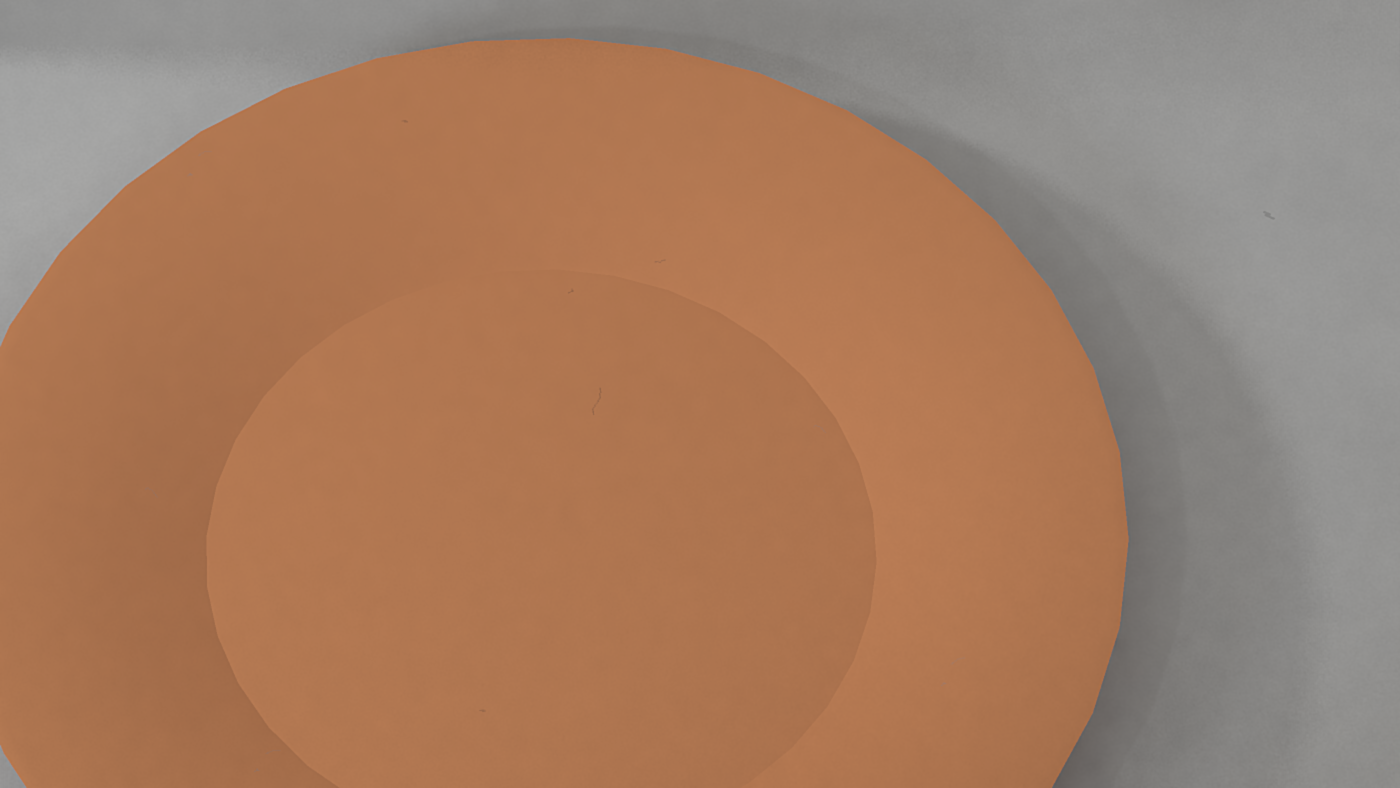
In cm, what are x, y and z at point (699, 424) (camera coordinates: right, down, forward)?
(0.0, 0.7, 129.8)

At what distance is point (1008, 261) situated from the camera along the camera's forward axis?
130.6cm

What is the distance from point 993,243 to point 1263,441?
72 millimetres

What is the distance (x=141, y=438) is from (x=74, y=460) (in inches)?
0.62

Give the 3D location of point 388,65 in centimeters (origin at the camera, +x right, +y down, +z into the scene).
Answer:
(-6.9, -7.2, 133.1)

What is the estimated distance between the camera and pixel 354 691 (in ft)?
4.141

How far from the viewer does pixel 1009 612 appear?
1265mm

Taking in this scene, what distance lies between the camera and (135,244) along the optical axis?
1307 mm

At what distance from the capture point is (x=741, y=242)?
131.8 centimetres

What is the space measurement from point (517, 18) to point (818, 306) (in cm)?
10.6

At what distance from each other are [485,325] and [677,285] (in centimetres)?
4.3

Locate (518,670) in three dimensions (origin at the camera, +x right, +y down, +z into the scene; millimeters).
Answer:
(-38, 58, 1265)

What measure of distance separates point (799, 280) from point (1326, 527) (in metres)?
0.126

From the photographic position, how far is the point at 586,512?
1.286m

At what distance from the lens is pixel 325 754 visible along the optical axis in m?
1.254

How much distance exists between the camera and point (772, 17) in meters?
1.361

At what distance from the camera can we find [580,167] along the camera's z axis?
4.348 feet

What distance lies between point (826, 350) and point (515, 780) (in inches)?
4.87
